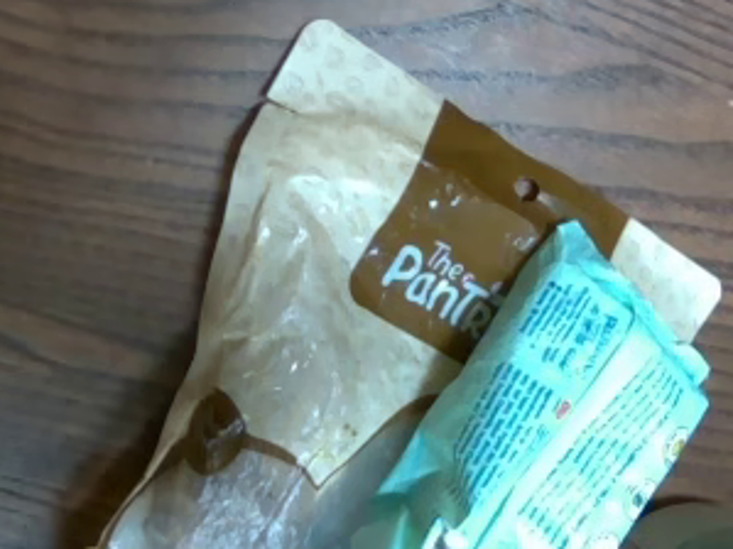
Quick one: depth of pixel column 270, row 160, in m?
0.207 meters.

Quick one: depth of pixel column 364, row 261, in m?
0.215 meters.

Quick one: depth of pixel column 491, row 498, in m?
0.208 meters.

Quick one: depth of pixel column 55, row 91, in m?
0.211 meters.

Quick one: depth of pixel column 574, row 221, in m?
0.229 meters.

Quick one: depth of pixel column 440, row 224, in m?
0.220 meters.

